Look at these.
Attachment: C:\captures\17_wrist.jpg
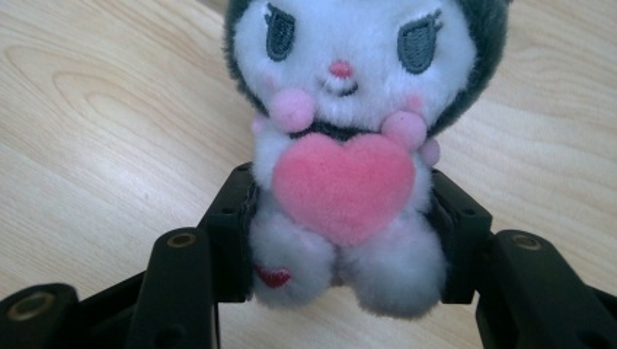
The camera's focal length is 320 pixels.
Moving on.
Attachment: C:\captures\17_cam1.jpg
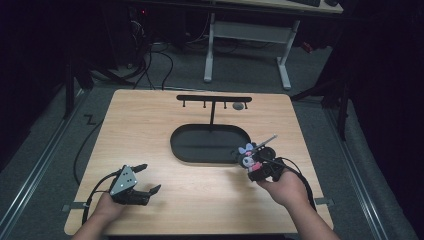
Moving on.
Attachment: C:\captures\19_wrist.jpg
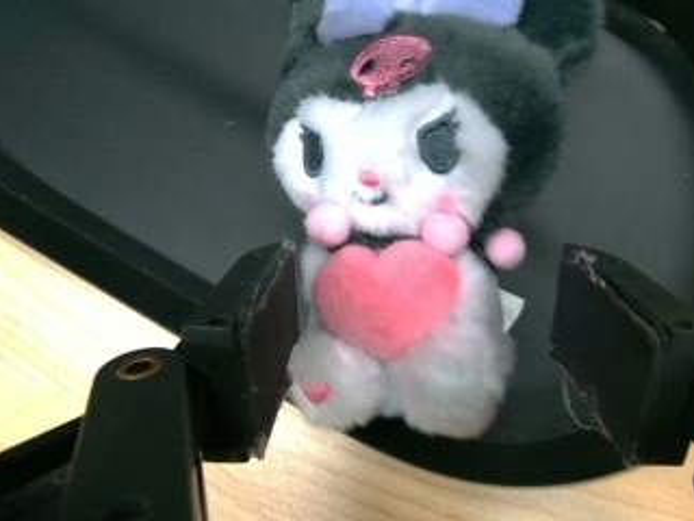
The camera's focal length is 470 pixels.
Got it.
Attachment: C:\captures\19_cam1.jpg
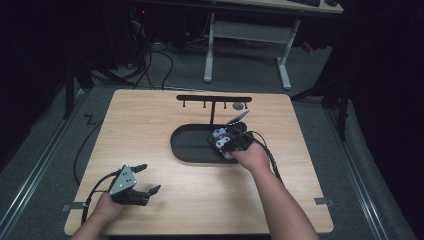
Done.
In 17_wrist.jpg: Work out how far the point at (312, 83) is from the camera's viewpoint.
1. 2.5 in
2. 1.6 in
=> 1. 2.5 in
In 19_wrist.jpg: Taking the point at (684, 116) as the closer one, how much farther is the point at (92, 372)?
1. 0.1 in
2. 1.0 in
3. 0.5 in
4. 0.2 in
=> 2. 1.0 in
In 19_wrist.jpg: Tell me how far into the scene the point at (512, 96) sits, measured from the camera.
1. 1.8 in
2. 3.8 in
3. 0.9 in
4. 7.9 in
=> 2. 3.8 in
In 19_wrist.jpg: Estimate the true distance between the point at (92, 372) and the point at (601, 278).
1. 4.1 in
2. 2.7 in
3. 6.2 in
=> 3. 6.2 in
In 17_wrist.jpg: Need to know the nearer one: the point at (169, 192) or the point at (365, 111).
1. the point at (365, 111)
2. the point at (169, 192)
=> 1. the point at (365, 111)
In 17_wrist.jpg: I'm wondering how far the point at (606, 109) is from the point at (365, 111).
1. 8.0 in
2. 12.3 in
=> 1. 8.0 in
